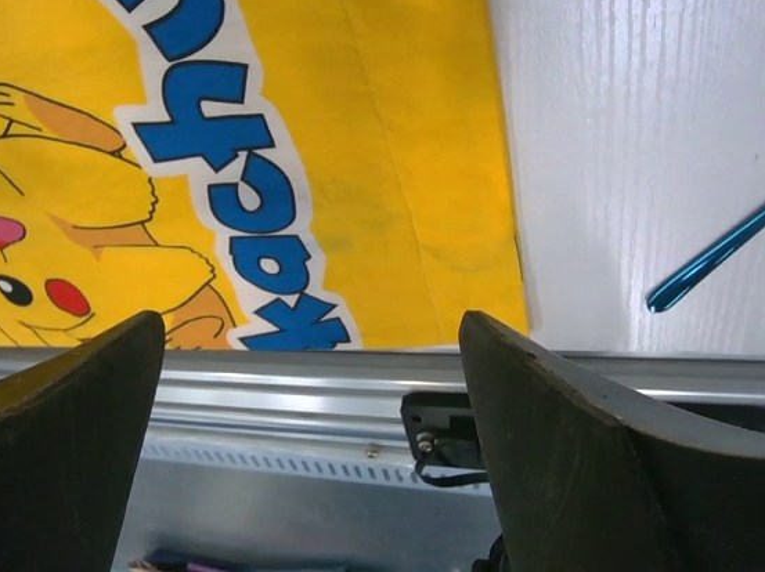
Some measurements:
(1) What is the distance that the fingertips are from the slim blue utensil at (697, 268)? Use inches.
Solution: 7.3 inches.
